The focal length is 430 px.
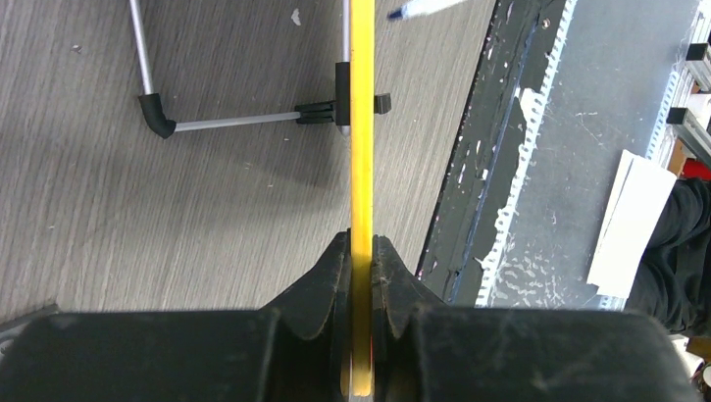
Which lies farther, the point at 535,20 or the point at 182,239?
the point at 535,20

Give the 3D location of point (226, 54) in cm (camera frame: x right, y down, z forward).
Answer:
(-8.1, -9.2, 26.4)

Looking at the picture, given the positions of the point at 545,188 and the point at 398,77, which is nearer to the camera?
the point at 398,77

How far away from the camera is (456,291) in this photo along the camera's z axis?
0.455m

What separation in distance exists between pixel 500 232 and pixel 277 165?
29.2 centimetres

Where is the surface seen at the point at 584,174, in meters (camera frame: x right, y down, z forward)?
(0.313, -0.037, 0.569)

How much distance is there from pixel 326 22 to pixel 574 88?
360 millimetres

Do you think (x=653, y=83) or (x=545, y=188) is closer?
(x=545, y=188)

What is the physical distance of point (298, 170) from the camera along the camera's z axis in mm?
312

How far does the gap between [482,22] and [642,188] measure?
1.479 feet

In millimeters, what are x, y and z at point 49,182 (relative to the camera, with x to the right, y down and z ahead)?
(-162, -10, 226)

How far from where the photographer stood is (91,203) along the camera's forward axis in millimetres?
240

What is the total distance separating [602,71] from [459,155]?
11.25 inches

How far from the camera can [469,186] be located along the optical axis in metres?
0.433

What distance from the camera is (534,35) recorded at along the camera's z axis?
443 mm

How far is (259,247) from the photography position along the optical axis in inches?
12.10

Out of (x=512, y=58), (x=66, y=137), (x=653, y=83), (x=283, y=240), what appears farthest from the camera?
(x=653, y=83)

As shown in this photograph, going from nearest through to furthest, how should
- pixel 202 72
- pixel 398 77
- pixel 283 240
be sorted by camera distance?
pixel 202 72 → pixel 283 240 → pixel 398 77

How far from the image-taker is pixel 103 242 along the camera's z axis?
248mm

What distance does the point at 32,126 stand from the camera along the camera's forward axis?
0.217 m

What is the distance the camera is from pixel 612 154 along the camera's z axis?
61.0cm

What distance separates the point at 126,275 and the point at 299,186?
0.126 meters

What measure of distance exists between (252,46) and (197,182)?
0.309 feet
